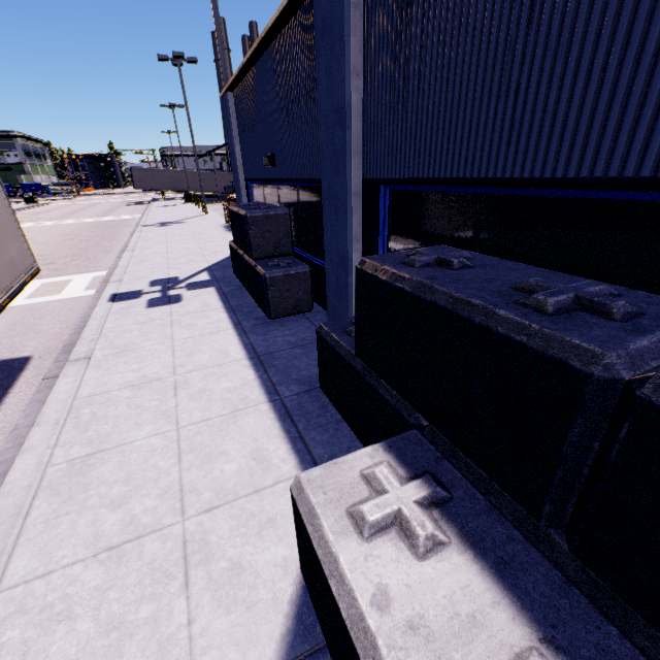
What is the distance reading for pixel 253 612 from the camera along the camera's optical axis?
220cm

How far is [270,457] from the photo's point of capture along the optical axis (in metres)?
3.40

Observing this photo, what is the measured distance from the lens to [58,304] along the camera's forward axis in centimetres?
875

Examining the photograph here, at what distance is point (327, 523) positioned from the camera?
1722mm

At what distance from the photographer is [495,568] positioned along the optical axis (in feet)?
4.91

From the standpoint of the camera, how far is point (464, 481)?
192cm

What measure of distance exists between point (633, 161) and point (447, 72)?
6.00ft

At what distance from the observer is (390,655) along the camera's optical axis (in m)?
1.24

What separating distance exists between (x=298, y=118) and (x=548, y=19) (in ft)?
15.8

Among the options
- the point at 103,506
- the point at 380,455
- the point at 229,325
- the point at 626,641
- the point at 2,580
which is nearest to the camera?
the point at 626,641

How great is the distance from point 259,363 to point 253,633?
3375 mm

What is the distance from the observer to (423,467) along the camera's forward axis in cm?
202

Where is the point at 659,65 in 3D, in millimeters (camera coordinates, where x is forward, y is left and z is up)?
(1747, -1744, 1400)

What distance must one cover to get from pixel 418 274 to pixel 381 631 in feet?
6.12

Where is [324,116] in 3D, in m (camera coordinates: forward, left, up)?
(4.75, 0.08, 3.08)

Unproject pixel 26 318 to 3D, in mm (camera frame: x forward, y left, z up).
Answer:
(7957, 7323, 286)

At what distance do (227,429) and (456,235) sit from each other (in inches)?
130

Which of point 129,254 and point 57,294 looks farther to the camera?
point 129,254

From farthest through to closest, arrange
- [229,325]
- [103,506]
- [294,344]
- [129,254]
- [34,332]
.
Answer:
[129,254]
[34,332]
[229,325]
[294,344]
[103,506]

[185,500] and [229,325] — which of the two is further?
[229,325]

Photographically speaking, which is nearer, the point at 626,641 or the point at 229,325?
the point at 626,641

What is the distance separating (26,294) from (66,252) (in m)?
7.13

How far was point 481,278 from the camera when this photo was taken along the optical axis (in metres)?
2.10
